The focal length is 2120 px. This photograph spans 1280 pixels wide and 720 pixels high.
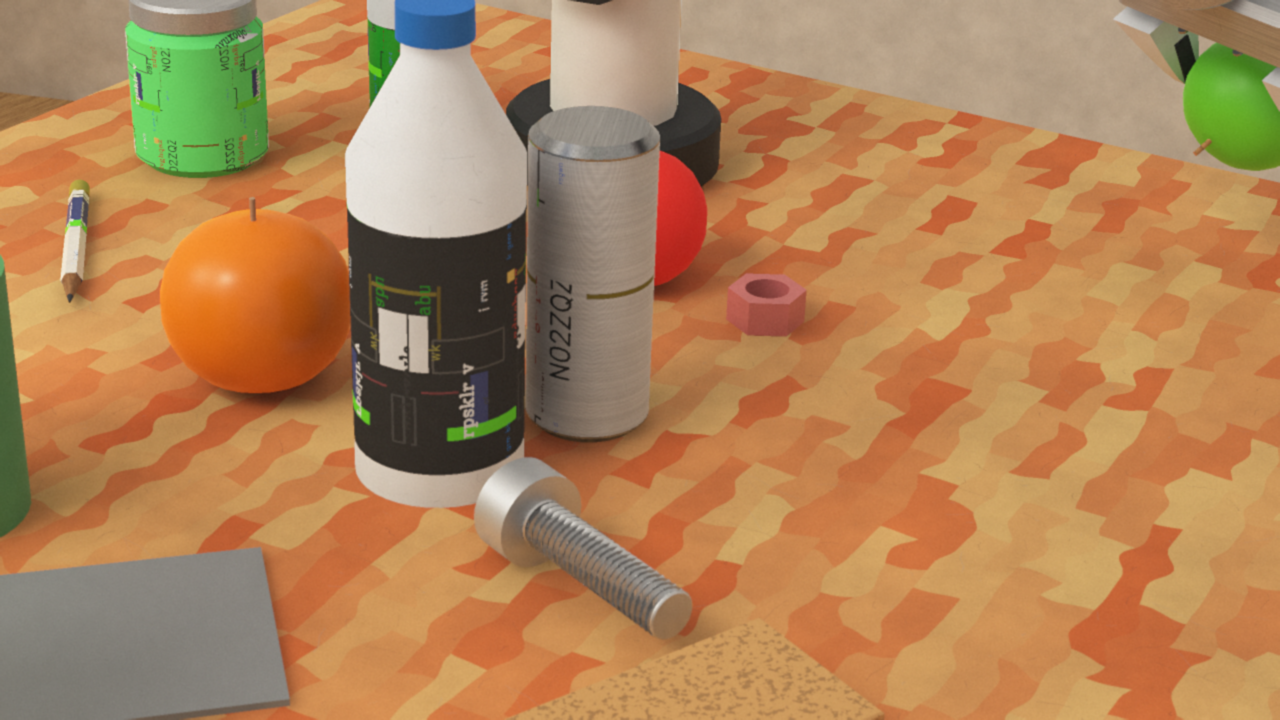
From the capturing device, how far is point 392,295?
80.5 centimetres

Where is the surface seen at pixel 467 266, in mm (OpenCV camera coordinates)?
(-65, -35, 800)

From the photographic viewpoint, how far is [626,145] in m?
0.837

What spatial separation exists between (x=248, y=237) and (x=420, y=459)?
131 millimetres

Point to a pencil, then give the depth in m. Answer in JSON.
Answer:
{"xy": [75, 237], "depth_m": 1.038}

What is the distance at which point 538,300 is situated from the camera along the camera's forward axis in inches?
34.33

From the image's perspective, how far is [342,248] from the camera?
1060mm

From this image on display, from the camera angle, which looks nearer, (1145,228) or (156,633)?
(156,633)

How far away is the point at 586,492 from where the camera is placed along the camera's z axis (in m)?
0.860

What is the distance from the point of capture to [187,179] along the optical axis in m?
1.131

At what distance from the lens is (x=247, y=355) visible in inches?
34.81

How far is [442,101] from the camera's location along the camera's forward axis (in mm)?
783

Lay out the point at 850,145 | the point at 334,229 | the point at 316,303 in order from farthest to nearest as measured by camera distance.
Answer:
the point at 850,145
the point at 334,229
the point at 316,303

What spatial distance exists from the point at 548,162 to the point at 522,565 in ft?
0.525

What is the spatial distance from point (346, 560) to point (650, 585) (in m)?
0.129

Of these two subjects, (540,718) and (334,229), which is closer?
(540,718)

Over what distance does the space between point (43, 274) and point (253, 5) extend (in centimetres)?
19.2

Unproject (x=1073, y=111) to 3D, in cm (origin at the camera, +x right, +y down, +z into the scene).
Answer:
(64.1, -36.7, 313.7)

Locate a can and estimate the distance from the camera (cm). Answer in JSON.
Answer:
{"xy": [590, 271], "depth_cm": 85.4}
